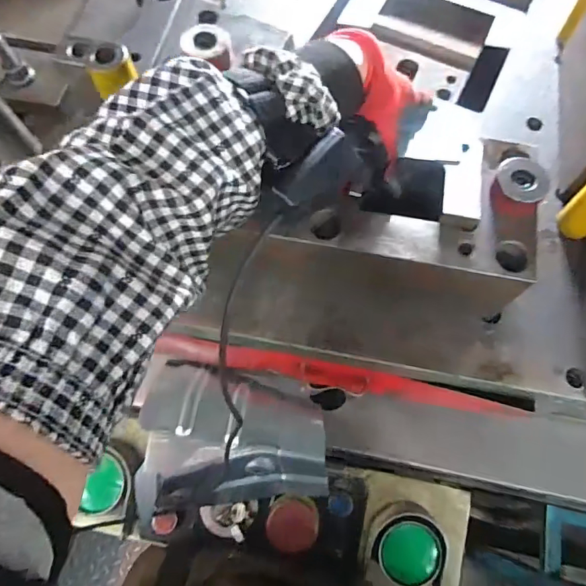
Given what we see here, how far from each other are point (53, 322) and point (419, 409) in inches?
19.31

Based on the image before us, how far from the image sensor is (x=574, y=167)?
50.1 centimetres

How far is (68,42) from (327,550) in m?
0.633

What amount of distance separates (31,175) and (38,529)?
0.141m

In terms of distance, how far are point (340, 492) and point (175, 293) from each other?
0.419m

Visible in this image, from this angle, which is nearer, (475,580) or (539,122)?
(539,122)

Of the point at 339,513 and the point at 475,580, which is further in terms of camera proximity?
the point at 475,580

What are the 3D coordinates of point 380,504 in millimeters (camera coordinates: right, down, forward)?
(106, 254, 560)

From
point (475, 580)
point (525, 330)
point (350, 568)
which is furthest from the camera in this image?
point (475, 580)

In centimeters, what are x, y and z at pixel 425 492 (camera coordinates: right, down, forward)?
(15.9, 23.7, 55.2)

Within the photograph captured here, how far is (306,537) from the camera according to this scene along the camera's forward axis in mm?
534

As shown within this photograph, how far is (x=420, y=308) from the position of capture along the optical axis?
487mm

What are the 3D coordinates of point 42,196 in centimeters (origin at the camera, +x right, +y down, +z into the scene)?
(-11.0, -4.3, 21.0)

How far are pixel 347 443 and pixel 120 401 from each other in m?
0.415

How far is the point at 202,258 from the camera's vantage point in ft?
0.899

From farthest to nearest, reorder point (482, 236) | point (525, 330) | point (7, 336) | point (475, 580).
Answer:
1. point (475, 580)
2. point (525, 330)
3. point (482, 236)
4. point (7, 336)

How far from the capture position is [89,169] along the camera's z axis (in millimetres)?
216

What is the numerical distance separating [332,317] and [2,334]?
1.147 feet

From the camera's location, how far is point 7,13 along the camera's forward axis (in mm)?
902

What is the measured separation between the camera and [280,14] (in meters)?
0.628

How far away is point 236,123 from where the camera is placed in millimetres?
269

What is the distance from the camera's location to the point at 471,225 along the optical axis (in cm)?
38.8
